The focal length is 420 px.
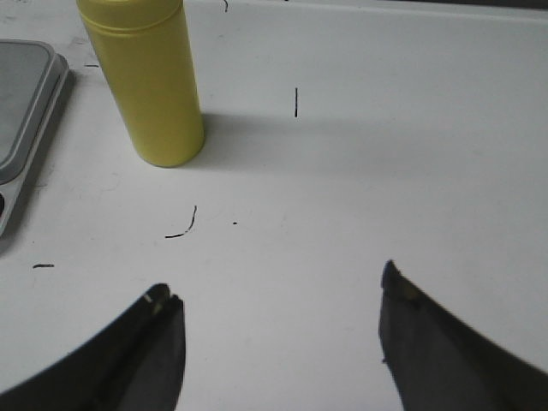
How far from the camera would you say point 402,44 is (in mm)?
465

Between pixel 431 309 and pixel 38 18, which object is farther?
pixel 38 18

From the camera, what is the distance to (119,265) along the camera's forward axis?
0.326 metres

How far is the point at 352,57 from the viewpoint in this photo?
45.3cm

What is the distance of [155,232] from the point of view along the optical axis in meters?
0.341

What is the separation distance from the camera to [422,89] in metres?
0.433

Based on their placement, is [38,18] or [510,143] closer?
[510,143]

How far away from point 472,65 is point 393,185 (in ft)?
0.609

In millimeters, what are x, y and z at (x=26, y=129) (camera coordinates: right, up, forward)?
(-198, 53, 345)

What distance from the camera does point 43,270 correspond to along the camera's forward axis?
322mm

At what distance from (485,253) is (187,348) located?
243 mm

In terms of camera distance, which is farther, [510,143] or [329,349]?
[510,143]

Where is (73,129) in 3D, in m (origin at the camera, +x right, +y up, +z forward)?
(-0.182, 0.060, 0.389)

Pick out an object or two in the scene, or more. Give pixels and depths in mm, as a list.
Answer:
- bottle [145,77]: 277 mm

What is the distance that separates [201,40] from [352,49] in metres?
0.163

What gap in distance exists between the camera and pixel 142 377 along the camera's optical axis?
87 millimetres

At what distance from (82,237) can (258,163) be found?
15.7cm

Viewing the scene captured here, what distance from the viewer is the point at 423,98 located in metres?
0.427
